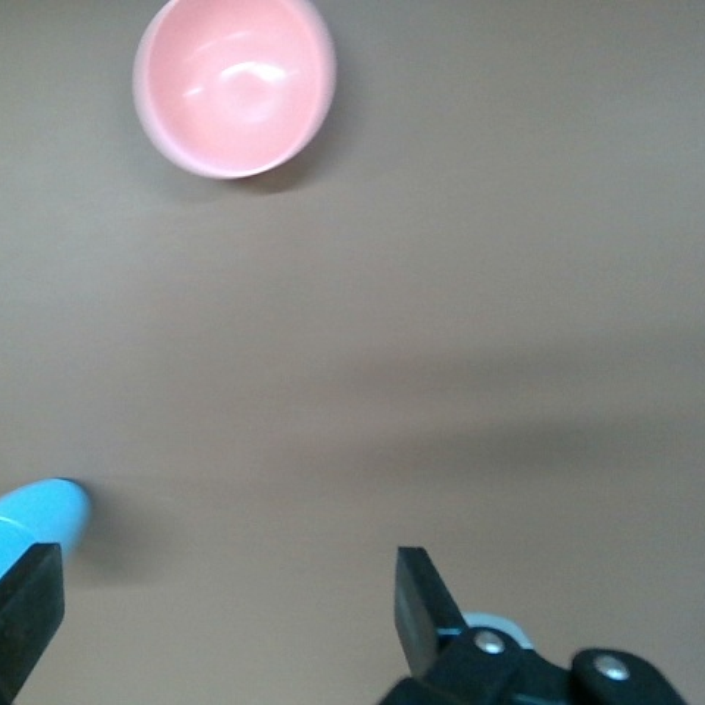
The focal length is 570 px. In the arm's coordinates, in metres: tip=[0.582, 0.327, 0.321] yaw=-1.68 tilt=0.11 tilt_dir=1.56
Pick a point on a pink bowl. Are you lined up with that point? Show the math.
Pink bowl: at (234, 74)
Spot straight below the gripper: (298, 377)
Offset right in the image ≈ -0.045 m
Offset up in the image ≈ 0.239 m
Image right, in the arm's axes = (cos(yaw), sin(yaw)) = (cos(-1.68), sin(-1.68)) = (-0.109, -0.994)
Image up, in the arm's axes = (-sin(yaw), cos(yaw)) = (0.994, -0.109)
Move = offset right × image right + offset up × image up = -0.045 × (-0.109, -0.994) + 0.239 × (0.994, -0.109) = (0.242, 0.019) m
Goal = tip + move = (0.582, 0.327) + (0.242, 0.019) = (0.824, 0.346) m
Distance to move = √(0.242² + 0.019²) = 0.243 m
Lined up (within 0.02 m)? 0.243 ≥ 0.02, so no
